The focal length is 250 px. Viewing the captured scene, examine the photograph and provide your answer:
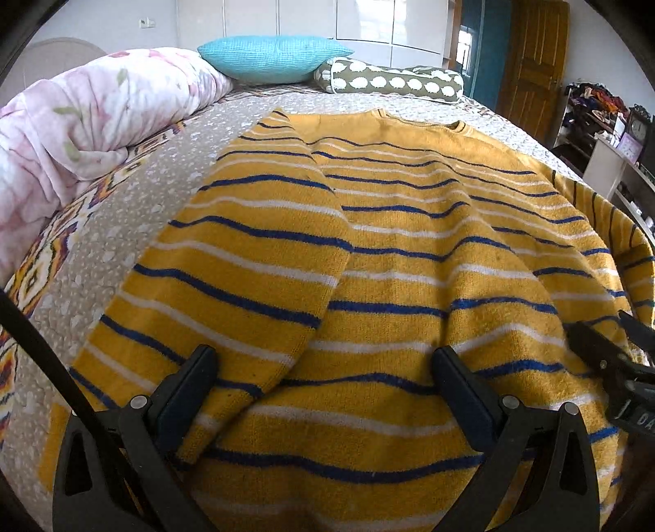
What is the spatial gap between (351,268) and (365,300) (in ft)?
0.073

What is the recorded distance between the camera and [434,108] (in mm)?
458

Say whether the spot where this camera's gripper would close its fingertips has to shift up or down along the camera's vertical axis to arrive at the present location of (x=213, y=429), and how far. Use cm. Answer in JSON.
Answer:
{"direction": "down", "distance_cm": 2.6}

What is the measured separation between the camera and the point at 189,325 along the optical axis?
0.344 feet

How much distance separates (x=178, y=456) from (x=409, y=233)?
0.175m

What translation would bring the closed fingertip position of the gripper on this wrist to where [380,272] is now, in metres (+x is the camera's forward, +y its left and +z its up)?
(0.004, -0.030, 0.036)

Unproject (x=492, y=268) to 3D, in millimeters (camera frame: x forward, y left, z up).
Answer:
(115, -90, 4)

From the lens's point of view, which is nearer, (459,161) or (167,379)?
(167,379)

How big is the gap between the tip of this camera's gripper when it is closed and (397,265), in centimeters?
5.7

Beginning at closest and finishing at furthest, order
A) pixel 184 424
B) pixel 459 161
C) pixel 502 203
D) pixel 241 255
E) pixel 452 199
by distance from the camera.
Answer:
pixel 184 424 < pixel 241 255 < pixel 452 199 < pixel 502 203 < pixel 459 161

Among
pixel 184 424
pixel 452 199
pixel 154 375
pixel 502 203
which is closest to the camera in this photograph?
pixel 184 424

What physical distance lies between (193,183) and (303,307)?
19.7 cm

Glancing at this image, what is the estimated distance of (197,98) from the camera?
44.7 cm

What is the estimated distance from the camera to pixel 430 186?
19.5 centimetres

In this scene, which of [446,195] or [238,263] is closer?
[238,263]

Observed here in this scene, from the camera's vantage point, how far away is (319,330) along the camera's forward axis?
0.115 meters

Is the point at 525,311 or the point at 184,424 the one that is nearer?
the point at 184,424

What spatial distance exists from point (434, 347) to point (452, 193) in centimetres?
13.2

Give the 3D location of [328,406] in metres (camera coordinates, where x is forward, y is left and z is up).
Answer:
(0.087, -0.001, -0.050)

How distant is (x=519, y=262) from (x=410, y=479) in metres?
0.128

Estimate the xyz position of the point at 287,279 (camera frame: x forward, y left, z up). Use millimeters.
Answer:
(117, 18, -2)

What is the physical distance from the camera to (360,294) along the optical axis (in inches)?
4.95

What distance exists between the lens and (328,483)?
0.068m

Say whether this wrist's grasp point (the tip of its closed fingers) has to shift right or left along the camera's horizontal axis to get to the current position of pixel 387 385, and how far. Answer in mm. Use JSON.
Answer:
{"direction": "right", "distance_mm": 25}

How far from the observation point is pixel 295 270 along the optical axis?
119mm

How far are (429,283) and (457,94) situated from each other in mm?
748

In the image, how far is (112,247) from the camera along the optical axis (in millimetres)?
159
